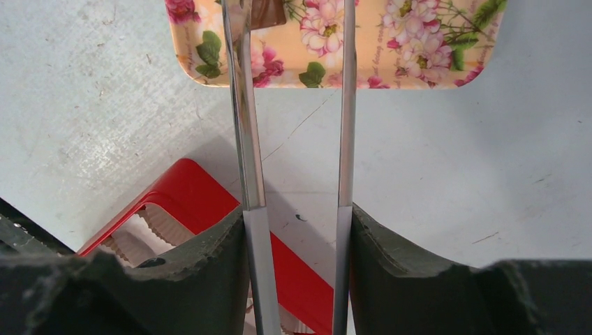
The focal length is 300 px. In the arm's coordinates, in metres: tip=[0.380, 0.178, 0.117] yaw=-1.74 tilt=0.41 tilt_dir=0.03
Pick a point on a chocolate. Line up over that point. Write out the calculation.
Chocolate: at (268, 15)
Going straight down, the gripper lands at: (310, 126)
Gap right in the picture ≈ -0.027 m
Gap up in the picture ≈ 0.083 m
Picture right, in the arm's axes = (cos(yaw), sin(yaw)) = (cos(-1.74), sin(-1.74)) = (-0.168, -0.986)
Picture up, in the arm's axes = (-sin(yaw), cos(yaw)) = (0.986, -0.168)
Move = gap right × picture right + gap up × picture up = -0.027 × (-0.168, -0.986) + 0.083 × (0.986, -0.168) = (0.086, 0.013) m
Target = tip + move = (0.380, 0.178) + (0.086, 0.013) = (0.466, 0.191) m
Distance to move = √(0.086² + 0.013²) = 0.087 m
Lined up to begin with (within 0.02 m)? 0.087 ≥ 0.02, so no
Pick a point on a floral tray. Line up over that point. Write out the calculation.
Floral tray: at (424, 38)
Going straight down, the gripper lands at: (310, 126)
Gap right in the picture ≈ 0.079 m
Gap up in the picture ≈ 0.067 m
Picture right, in the arm's axes = (cos(yaw), sin(yaw)) = (cos(-1.74), sin(-1.74)) = (-0.168, -0.986)
Picture up, in the arm's axes = (-sin(yaw), cos(yaw)) = (0.986, -0.168)
Move = gap right × picture right + gap up × picture up = 0.079 × (-0.168, -0.986) + 0.067 × (0.986, -0.168) = (0.053, -0.089) m
Target = tip + move = (0.380, 0.178) + (0.053, -0.089) = (0.433, 0.089) m
Distance to move = √(0.053² + (-0.089)²) = 0.104 m
Lined up to begin with (within 0.02 m)? 0.104 ≥ 0.02, so no
